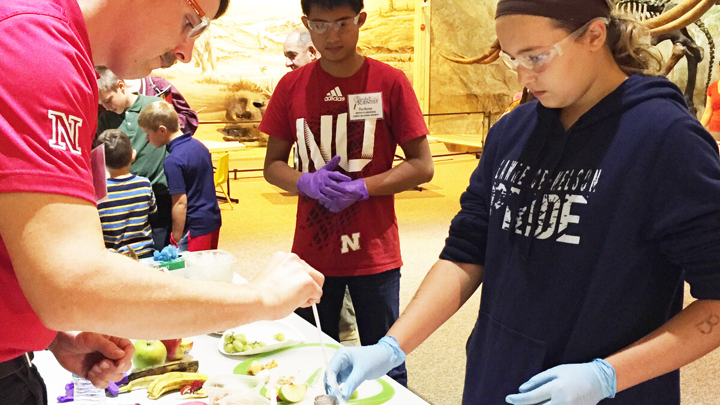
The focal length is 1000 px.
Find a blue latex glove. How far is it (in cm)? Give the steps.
Pixel: (362, 365)
Edges: (324, 383), (399, 347)
Size in the image = √((399 - 324)² + (383 - 347)²) = 83 px
Actual size ≈ 14.0 cm
Distance from the camera = focal length · actual size / size in the image = 1000 · 14.0 / 83 = 168.7 cm
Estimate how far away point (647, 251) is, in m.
1.57
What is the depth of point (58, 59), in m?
1.20
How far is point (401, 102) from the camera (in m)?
2.48
